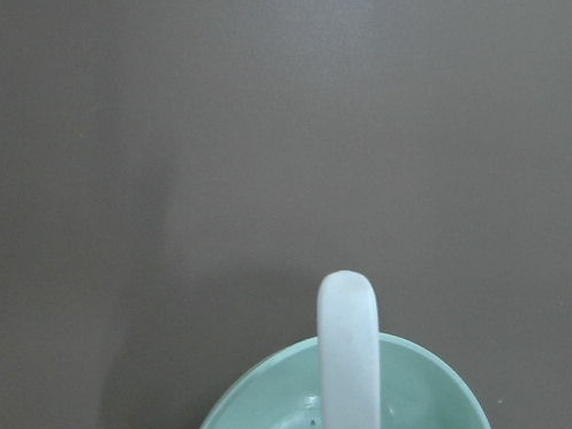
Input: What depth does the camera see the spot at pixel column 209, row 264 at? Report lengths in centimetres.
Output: That's 25 centimetres.
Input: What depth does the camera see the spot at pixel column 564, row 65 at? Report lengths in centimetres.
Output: That's 33 centimetres.
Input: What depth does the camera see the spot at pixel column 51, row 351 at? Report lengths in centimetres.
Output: That's 23 centimetres.
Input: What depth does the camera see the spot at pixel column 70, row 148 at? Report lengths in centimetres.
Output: That's 24 centimetres.
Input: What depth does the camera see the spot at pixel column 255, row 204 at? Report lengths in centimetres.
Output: That's 26 centimetres.
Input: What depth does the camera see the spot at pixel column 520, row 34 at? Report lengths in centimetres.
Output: That's 32 centimetres.
